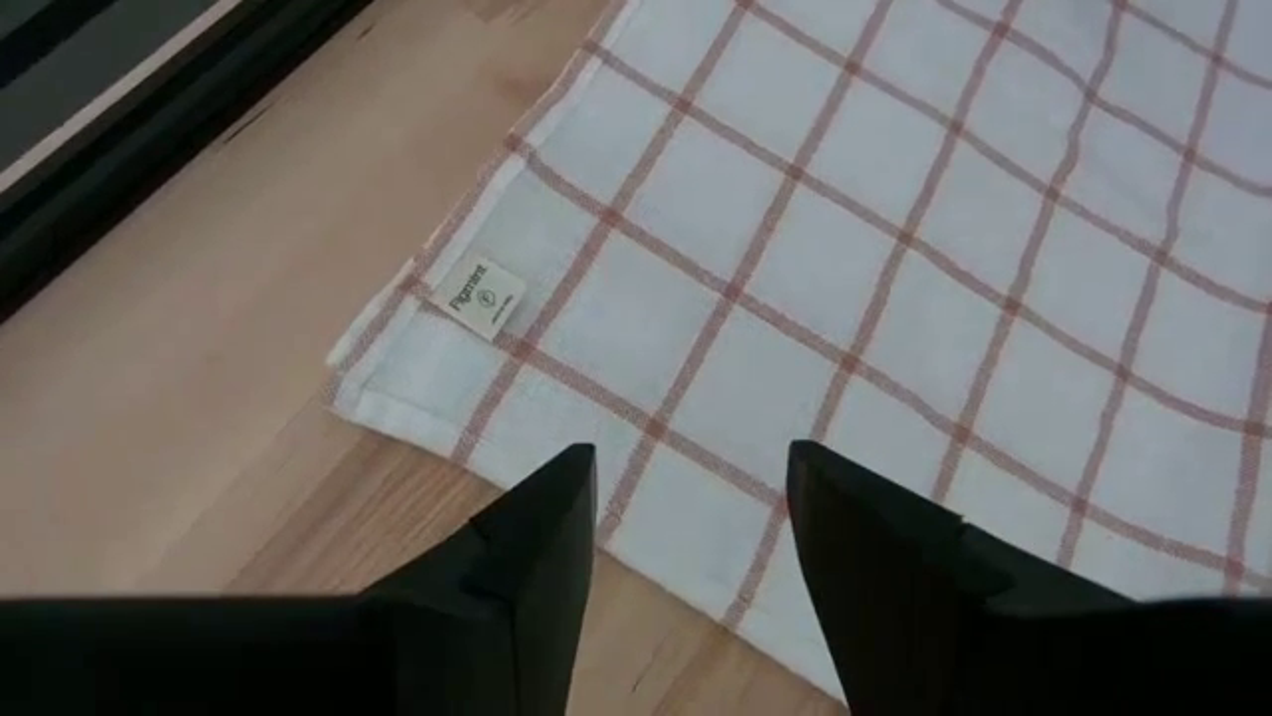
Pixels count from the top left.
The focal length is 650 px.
Query: What's the actual width across the small white tag?
A. 0.3 inches
B. 0.6 inches
C. 0.2 inches
D. 1.1 inches
Result: D
Query: How long would a straight line from the small white tag at pixel <479, 291> to the towel at pixel <867, 225> be?
A. 4.3 inches
B. 6.7 inches
Result: B
